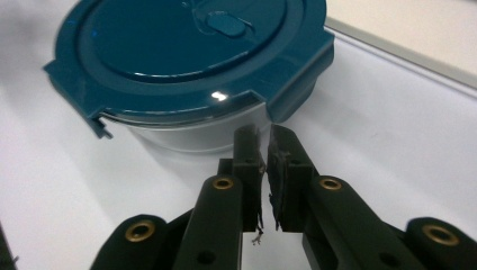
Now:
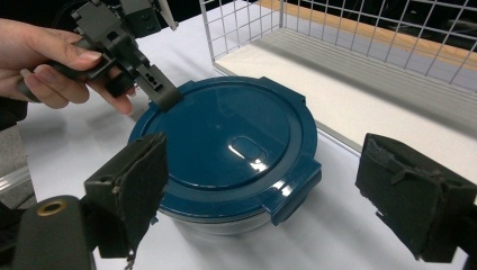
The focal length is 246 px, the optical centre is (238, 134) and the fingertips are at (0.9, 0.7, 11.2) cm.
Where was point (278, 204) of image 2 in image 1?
[276, 88]
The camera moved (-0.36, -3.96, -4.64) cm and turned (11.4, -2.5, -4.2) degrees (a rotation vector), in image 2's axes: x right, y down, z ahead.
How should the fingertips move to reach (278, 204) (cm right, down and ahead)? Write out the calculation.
Same point in image 1: (276, 88)
Lens distortion: small
With the camera's turn undone = (276, 88) rotated by (-11.4, 2.5, 4.2) degrees = (288, 141)
Shift in y = 141 − 204 = -63 px
Pixels from centre = 141 − 134 = 7 px
Depth = (focal length × move down − pixels from centre × move ahead) ÷ shift = (246 × (-3.96) − 7 × (-4.64)) ÷ (-63) = (-974.16 − (-32.48)) ÷ (-63) = -941.68 ÷ (-63) = 14.9 cm
Right of the camera = (x − centre x) × depth ÷ focal length = (278 − 238) × 14.9 ÷ 246 = 2.4 cm
Down from the camera = (y − centre y) × depth ÷ focal length = (204 − 134) × 14.9 ÷ 246 = 4.2 cm
Offset = (right, down, depth) − fingertips = (2.4, 4.2, 14.9) − (0.9, 0.7, 11.2) = (1.5, 3.5, 3.7) cm
Between the fingers? no
